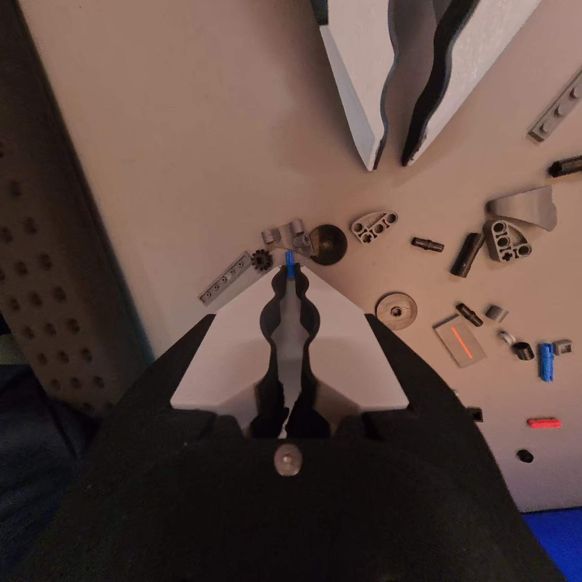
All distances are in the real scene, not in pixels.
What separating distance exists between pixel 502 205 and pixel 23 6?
0.939 feet

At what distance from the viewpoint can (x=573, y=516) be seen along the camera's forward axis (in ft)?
0.531

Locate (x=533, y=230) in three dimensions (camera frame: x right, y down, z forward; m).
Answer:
(0.129, -0.032, 0.130)

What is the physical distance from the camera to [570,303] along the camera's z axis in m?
0.136

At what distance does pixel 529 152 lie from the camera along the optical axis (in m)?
0.122

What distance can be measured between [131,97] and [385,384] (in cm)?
20.0

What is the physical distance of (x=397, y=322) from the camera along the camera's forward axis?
0.503 feet

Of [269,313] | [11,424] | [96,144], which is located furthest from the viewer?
[11,424]

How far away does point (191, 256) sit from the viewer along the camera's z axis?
164 millimetres

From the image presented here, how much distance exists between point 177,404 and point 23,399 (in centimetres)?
23.4

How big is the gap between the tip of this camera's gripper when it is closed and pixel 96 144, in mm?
146

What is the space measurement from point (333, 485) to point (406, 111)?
160 millimetres

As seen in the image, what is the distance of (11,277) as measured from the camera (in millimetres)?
165

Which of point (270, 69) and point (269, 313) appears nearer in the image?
point (269, 313)

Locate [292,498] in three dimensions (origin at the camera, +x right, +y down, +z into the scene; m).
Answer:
(0.000, 0.038, 0.044)

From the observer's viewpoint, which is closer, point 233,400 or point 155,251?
point 233,400

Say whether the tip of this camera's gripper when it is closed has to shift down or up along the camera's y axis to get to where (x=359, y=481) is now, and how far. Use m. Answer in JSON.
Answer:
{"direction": "down", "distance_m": 0.051}

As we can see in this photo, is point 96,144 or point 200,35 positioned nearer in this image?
point 200,35

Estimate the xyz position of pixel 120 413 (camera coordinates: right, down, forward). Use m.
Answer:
(-0.043, 0.031, 0.061)

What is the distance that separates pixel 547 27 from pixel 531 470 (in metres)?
0.251

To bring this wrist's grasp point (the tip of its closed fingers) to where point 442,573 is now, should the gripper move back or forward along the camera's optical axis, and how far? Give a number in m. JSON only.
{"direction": "back", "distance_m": 0.115}

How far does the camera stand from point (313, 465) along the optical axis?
1.92 inches

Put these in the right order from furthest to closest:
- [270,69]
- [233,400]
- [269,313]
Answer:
[270,69], [269,313], [233,400]

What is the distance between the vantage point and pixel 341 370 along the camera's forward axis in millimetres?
73

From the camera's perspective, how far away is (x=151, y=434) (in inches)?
2.24

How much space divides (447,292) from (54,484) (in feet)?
0.891

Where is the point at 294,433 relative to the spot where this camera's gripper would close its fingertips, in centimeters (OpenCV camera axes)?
(0.2, 12.3, 3.2)
